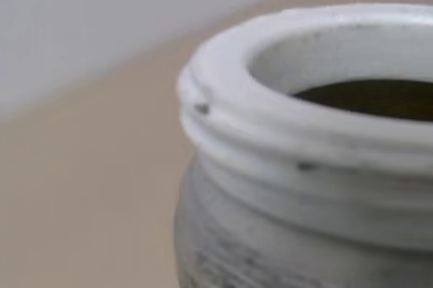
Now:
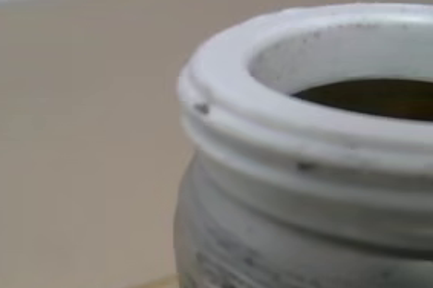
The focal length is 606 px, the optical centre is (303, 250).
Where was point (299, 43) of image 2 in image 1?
moved
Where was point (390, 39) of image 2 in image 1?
moved
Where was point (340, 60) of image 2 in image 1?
moved
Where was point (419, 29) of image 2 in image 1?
moved
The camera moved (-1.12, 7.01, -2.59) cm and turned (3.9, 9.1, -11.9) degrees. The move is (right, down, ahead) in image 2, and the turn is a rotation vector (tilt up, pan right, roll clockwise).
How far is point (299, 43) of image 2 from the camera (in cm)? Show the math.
Same point in image 1: it moved, so can't triangulate
Estimated depth ≈ 6.4 cm
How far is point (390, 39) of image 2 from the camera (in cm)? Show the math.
Same point in image 1: it moved, so can't triangulate
Estimated depth ≈ 6.5 cm
